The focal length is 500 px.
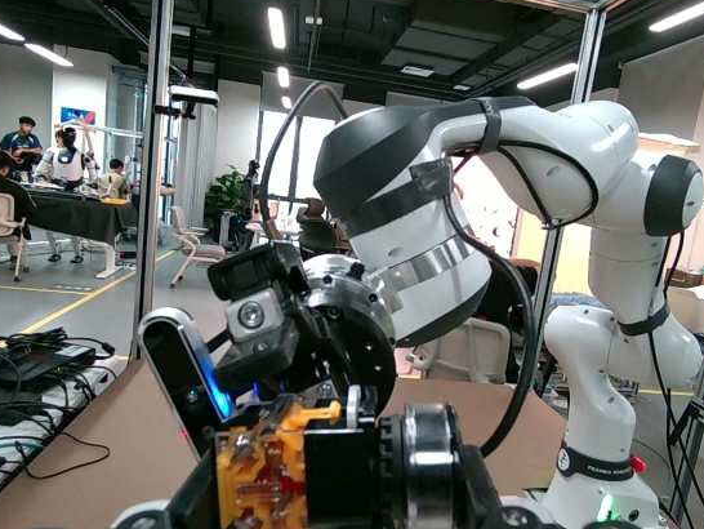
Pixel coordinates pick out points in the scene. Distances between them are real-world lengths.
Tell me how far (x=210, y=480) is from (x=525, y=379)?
28.9 cm

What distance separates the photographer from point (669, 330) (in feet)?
2.455

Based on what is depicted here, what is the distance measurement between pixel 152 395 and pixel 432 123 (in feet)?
3.496

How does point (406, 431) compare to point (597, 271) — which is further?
point (597, 271)

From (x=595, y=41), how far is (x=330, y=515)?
1.624 metres

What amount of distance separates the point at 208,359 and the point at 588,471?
83.4cm

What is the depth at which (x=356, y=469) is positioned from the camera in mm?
125

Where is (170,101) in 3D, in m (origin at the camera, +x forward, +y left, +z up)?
(1.322, 0.468, 0.422)

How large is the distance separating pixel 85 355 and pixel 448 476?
140.4cm

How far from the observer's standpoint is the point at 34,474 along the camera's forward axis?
0.870 meters

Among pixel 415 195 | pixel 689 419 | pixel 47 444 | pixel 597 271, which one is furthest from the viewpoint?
pixel 689 419

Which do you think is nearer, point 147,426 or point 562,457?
point 562,457

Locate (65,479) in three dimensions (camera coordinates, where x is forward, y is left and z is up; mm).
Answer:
(866, 491, -368)

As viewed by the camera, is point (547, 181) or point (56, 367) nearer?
point (547, 181)

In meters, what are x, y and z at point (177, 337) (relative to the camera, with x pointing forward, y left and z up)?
(0.229, 0.079, -0.033)

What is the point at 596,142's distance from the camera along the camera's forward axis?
52.1cm

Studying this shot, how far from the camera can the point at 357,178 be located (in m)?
0.402

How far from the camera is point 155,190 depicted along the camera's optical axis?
1.361m

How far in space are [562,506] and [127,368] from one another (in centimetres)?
112.5

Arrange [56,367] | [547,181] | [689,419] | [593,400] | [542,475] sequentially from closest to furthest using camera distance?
1. [547,181]
2. [593,400]
3. [542,475]
4. [56,367]
5. [689,419]

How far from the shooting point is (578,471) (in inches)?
33.50

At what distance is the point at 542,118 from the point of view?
506 millimetres

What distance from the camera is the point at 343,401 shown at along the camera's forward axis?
14.3 cm
